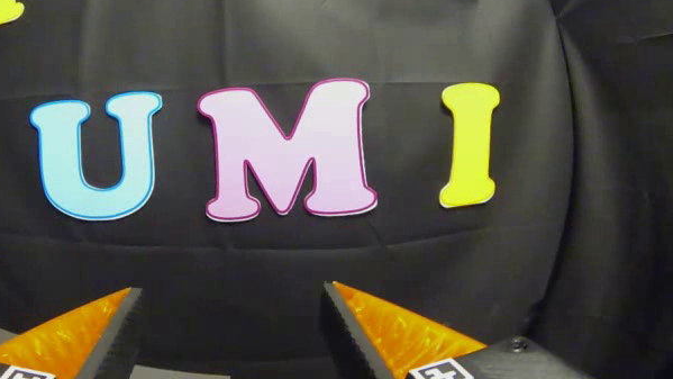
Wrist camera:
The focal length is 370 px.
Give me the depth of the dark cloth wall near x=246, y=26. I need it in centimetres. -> Its depth is about 88.3cm.
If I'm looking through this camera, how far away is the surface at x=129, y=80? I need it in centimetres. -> The camera is 83.5cm from the surface at x=129, y=80.
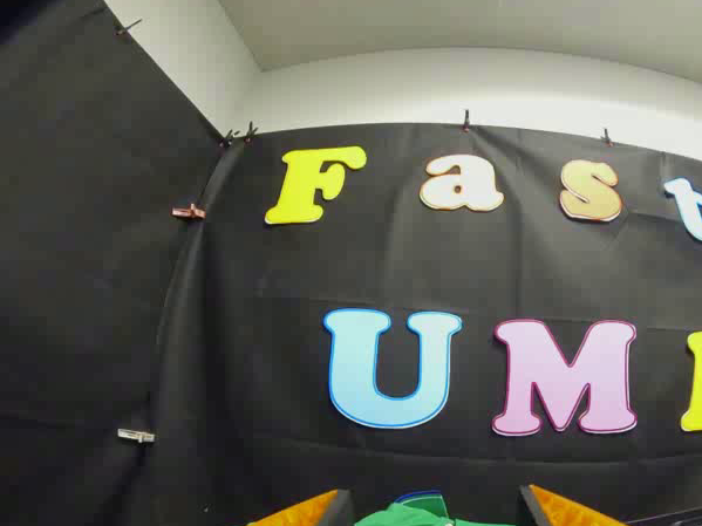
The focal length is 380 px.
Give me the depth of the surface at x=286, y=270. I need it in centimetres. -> Its depth is about 130.7cm.
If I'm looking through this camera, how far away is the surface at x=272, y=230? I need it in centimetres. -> The camera is 139.8cm from the surface at x=272, y=230.
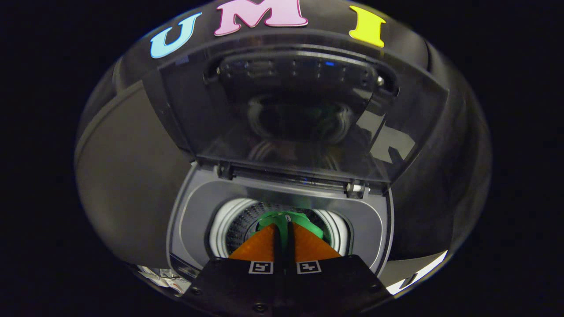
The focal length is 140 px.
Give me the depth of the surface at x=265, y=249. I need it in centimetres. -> Its depth is about 9.2cm.
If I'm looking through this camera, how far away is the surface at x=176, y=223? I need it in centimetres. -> The camera is 20.8cm from the surface at x=176, y=223.
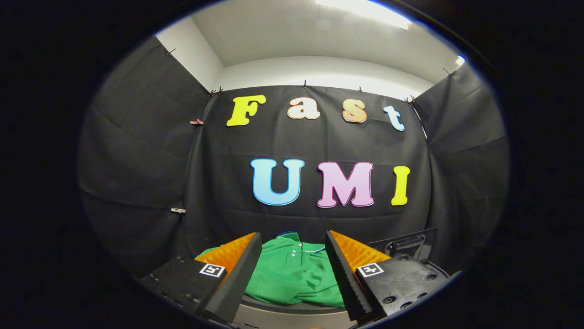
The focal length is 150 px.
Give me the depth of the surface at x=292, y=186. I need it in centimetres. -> Its depth is about 110.8cm.
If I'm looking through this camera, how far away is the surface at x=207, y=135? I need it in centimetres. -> The camera is 119.4cm from the surface at x=207, y=135.
